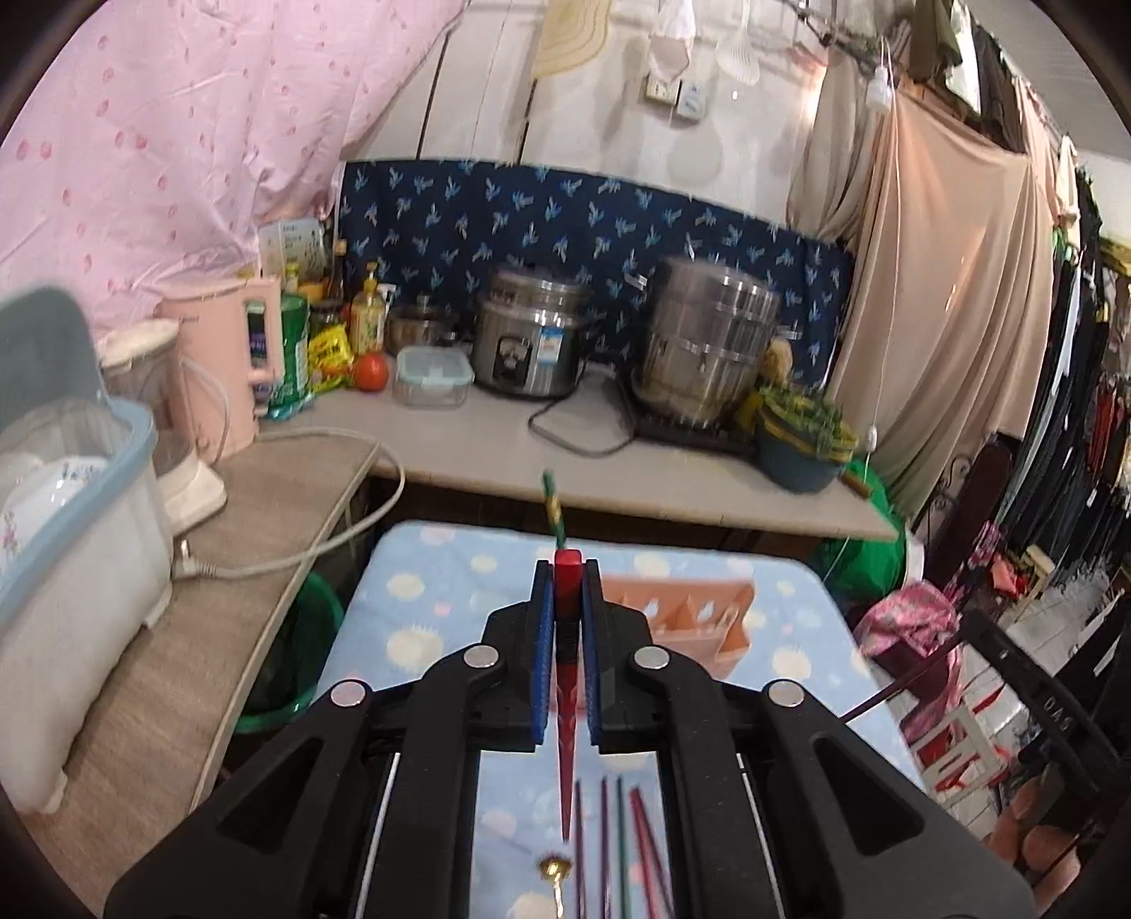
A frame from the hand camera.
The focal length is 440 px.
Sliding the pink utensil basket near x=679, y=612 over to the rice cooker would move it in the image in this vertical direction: up.
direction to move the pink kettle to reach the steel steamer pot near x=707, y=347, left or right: right
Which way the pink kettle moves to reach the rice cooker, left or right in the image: right.
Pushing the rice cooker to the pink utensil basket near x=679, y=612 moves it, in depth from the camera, closer
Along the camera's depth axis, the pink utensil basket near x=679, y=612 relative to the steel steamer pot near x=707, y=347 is closer.
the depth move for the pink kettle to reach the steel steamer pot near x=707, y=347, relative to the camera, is farther
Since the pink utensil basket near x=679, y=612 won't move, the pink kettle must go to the right in the image to meet it.
